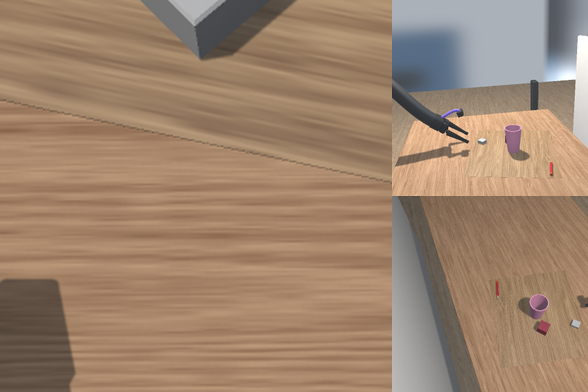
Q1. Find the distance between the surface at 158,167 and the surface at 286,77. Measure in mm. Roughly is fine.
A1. 29

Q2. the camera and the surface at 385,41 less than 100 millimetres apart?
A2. No

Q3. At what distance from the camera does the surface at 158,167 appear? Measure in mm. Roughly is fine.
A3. 163

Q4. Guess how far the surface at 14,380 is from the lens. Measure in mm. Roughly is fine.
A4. 155

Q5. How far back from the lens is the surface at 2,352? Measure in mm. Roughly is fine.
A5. 156

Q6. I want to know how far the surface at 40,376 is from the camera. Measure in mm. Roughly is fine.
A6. 155

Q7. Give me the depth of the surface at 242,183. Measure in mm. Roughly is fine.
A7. 161

